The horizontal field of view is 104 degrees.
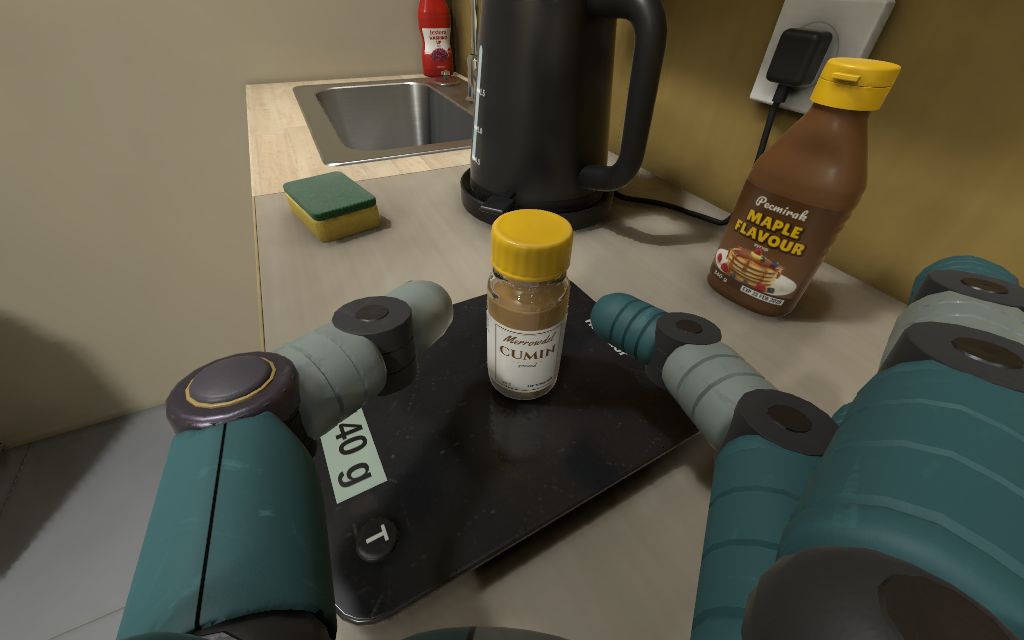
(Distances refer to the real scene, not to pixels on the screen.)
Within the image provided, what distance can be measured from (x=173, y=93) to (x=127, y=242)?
0.381 meters

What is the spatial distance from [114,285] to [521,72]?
1.220 m

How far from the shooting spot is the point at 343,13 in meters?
0.913

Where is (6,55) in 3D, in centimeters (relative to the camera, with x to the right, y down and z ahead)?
(-91.6, -47.9, 73.7)

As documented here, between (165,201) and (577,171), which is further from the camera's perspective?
(165,201)

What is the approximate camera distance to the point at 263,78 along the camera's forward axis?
0.918 meters

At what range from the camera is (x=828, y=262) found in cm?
40.1

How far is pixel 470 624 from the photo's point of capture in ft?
0.567

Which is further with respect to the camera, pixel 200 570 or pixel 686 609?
pixel 686 609

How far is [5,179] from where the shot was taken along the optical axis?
0.829 m

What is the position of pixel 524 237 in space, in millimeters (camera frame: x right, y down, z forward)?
(6, -37, 180)

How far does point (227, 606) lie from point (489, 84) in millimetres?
410

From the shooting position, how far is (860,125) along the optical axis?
0.250m

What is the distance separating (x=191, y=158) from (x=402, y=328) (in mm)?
1118

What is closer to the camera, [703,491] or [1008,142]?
[703,491]

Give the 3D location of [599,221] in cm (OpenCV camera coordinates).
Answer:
(9.8, -11.0, 45.6)

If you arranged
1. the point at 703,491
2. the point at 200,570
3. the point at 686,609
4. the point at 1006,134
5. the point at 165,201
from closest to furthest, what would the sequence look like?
the point at 200,570 → the point at 686,609 → the point at 703,491 → the point at 1006,134 → the point at 165,201

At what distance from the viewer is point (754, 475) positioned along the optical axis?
106 millimetres

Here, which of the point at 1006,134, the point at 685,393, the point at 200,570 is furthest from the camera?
the point at 1006,134

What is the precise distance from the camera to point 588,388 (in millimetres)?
249

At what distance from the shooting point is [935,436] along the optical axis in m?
0.068

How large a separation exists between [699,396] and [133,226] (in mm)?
1300

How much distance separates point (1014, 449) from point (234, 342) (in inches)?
59.95
